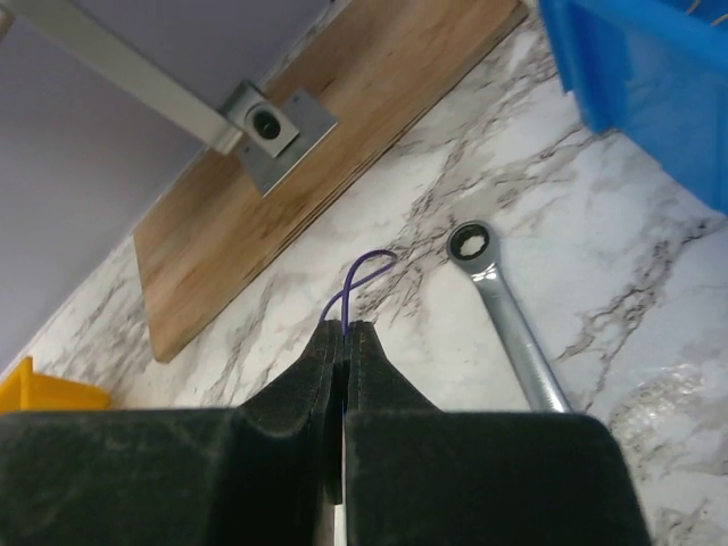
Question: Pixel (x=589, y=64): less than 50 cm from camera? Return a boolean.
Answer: True

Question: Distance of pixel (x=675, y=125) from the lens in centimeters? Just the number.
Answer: 20.1

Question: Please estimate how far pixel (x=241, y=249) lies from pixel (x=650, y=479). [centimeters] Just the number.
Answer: 34.1

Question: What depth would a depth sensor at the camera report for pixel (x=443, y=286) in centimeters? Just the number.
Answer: 29.2

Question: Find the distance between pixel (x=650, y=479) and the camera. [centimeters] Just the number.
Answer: 19.3

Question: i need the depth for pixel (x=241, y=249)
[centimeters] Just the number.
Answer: 40.9

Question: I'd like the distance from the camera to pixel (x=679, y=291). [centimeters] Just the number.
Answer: 21.7

